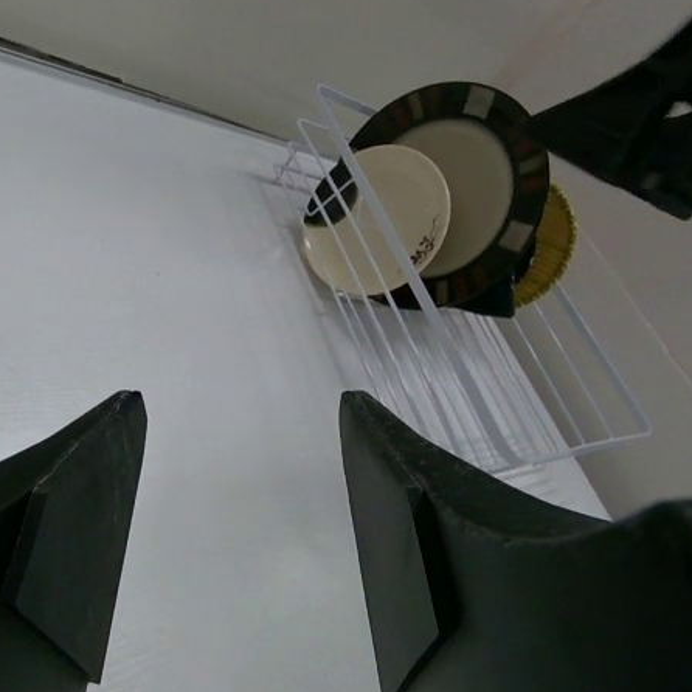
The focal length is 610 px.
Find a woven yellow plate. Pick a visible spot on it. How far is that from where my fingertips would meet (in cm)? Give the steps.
Where the fingertips would meet: pixel (240, 401), depth ~ 14.9 cm
Woven yellow plate: pixel (557, 228), depth ~ 66.9 cm
Ahead = object depth - fingertip depth = 66.9 - 14.9 = 52.0 cm
Right of the fingertips ~ 33.1 cm
Down from the fingertips ~ -13.4 cm
Distance = sqrt(ahead**2 + right**2 + down**2) = sqrt(52.0**2 + 33.1**2 + (-13.4)**2) = 63.1 cm
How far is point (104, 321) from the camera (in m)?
0.415
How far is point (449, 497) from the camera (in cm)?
8.0
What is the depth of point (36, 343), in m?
0.373
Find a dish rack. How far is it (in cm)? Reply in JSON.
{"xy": [519, 391], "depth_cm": 74.8}
